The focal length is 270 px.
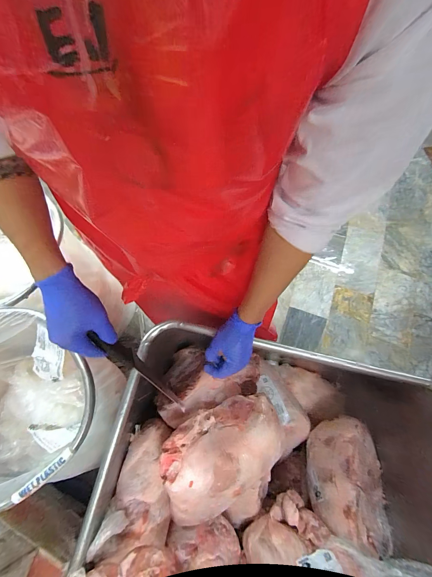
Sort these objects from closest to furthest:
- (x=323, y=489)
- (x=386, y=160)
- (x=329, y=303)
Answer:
(x=386, y=160) < (x=323, y=489) < (x=329, y=303)

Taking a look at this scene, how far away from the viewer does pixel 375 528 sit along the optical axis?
63.6 cm

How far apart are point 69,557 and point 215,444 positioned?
20.47 inches

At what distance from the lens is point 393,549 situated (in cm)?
61.1

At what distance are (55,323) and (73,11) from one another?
362 mm

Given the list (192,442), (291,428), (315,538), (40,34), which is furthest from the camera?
(291,428)

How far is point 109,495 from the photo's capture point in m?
0.563

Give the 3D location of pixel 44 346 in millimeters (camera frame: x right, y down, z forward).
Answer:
(-360, 121, 565)

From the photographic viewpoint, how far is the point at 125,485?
1.872 ft

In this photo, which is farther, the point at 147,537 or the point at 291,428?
the point at 291,428

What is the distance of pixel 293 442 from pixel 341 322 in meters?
0.692

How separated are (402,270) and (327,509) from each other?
1.213 m

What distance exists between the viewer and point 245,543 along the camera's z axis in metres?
0.631

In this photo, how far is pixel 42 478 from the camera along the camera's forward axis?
0.439 m

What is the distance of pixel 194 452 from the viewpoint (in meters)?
0.536

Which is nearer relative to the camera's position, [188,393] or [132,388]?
[132,388]

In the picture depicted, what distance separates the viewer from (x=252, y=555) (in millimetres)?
604

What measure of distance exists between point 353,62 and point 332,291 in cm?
133.8

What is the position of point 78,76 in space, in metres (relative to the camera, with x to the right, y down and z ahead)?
(-0.069, -0.106, 0.135)

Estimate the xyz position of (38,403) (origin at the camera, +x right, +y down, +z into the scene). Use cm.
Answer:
(-39.6, 25.7, 60.0)

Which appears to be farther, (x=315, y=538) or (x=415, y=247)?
(x=415, y=247)

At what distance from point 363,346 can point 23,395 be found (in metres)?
1.315

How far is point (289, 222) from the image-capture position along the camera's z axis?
1.215 feet
